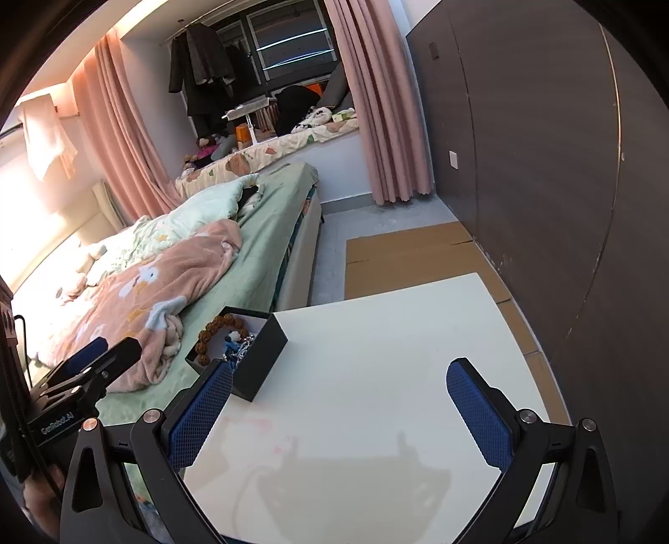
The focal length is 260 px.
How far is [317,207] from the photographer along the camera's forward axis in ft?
5.109

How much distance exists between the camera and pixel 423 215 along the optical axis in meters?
1.504

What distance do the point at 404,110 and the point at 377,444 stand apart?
1.648m

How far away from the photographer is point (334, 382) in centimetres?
31.0

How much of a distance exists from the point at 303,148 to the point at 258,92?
1.229m

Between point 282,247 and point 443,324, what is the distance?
2.030 ft

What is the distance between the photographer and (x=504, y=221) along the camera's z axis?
0.811 metres

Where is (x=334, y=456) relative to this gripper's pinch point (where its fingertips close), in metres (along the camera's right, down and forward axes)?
(-0.005, 0.144, 0.105)

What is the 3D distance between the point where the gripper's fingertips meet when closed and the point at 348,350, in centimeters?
22.1

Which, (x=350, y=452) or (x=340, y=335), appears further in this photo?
(x=340, y=335)

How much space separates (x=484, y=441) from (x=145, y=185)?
2.372 metres

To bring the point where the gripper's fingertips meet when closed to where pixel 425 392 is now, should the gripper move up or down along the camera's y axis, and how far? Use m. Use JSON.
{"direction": "down", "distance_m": 0.083}

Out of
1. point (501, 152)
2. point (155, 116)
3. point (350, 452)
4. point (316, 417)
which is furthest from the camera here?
point (155, 116)

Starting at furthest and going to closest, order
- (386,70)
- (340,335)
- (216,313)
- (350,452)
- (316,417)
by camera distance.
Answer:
(386,70) > (216,313) > (340,335) > (316,417) > (350,452)

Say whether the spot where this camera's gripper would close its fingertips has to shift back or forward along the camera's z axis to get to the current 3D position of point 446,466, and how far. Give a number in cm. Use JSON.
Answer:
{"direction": "forward", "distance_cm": 6.4}

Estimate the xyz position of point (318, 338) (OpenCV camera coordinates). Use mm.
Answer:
(-29, 74, 375)

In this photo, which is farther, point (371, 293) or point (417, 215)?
point (417, 215)

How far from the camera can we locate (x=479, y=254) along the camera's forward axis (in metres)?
1.084

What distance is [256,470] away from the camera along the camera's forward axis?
0.232 meters

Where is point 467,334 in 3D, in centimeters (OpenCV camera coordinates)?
(16.9, 6.1, 30.5)

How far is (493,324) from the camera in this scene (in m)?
0.301

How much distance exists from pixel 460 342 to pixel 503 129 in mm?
772

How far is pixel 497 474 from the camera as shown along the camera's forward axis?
6.55 inches

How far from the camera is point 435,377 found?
27.7 cm

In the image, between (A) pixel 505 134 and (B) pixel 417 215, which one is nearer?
(A) pixel 505 134

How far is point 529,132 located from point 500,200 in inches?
13.60

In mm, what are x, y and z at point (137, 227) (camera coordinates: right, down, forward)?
(-1129, -344, 1094)
